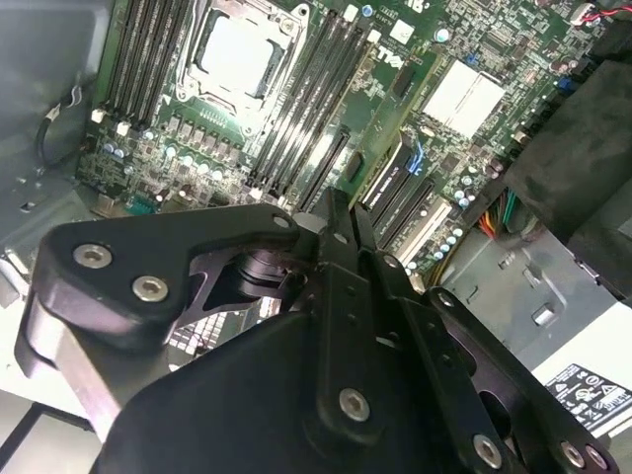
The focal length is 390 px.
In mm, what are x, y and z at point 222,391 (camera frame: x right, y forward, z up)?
(-15, 63, -25)

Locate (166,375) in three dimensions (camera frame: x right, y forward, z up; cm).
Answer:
(-2.4, 6.3, -2.3)

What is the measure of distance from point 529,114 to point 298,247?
262mm

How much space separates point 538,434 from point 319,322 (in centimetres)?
5.3

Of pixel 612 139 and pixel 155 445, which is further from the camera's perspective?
pixel 612 139

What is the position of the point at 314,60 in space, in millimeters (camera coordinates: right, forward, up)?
(0, 282, 126)

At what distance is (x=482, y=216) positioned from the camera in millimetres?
311

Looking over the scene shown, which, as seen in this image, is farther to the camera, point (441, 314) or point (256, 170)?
point (256, 170)

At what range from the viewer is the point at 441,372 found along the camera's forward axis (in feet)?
0.260

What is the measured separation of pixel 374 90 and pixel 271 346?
257 millimetres

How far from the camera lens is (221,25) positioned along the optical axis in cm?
26.9

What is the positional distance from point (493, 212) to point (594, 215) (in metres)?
0.105

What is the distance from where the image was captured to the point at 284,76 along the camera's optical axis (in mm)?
288

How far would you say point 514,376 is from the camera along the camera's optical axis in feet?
0.317

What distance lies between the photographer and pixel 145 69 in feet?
0.954

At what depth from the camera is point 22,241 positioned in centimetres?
24.0

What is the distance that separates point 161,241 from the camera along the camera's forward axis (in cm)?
8.3

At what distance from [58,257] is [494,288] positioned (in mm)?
286

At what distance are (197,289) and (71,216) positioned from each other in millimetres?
242

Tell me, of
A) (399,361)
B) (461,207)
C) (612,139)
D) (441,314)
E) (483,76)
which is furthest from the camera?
(461,207)

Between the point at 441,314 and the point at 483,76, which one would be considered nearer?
the point at 441,314

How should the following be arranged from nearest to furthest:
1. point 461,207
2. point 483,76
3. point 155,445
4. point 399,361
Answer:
point 155,445 → point 399,361 → point 483,76 → point 461,207

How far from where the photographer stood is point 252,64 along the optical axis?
0.921 feet
